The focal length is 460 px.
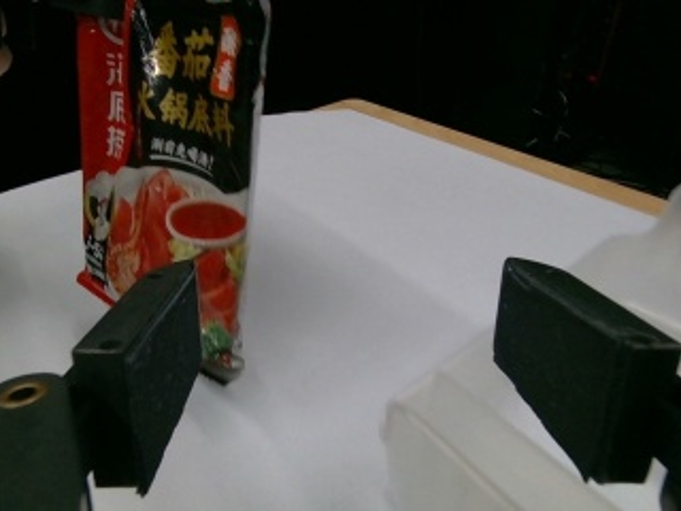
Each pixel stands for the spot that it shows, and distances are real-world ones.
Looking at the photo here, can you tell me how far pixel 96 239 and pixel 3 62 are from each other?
0.423 feet

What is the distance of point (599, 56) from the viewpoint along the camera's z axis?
162.3cm

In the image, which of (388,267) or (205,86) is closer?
(205,86)

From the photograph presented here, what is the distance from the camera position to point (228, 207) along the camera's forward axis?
0.725ft

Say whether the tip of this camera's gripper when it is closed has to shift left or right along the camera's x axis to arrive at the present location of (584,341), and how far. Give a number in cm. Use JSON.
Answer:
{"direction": "right", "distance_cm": 3.8}

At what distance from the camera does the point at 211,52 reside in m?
0.208

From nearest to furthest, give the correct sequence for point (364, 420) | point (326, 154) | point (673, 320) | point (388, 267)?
1. point (364, 420)
2. point (673, 320)
3. point (388, 267)
4. point (326, 154)

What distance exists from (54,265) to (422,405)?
1.049 ft

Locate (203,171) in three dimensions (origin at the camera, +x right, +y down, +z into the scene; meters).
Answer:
(-0.068, -0.042, 0.224)

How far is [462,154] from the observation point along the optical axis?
1.729ft

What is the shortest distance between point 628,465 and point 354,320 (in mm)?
244

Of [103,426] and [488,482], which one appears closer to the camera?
[103,426]

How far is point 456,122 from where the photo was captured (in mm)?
1702

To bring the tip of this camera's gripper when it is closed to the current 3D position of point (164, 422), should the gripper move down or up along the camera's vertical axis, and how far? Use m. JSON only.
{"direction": "down", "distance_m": 0.021}

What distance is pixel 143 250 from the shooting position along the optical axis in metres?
0.251

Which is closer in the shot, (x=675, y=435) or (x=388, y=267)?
(x=675, y=435)

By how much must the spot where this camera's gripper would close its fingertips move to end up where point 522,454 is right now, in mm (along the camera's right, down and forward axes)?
(75, 77, 85)

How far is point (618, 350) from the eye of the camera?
0.229 ft

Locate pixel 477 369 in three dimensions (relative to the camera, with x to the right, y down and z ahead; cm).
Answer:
(6.8, 5.7, 23.5)

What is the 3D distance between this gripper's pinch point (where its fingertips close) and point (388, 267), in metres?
0.252

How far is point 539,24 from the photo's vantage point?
1459 millimetres

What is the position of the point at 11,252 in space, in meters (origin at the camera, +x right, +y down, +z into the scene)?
(-0.286, -0.003, 0.381)

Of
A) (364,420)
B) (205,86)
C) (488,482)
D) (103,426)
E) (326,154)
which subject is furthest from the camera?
(326,154)

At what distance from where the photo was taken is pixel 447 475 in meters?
0.147

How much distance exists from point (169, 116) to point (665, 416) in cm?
22.6

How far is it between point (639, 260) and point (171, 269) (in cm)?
30.2
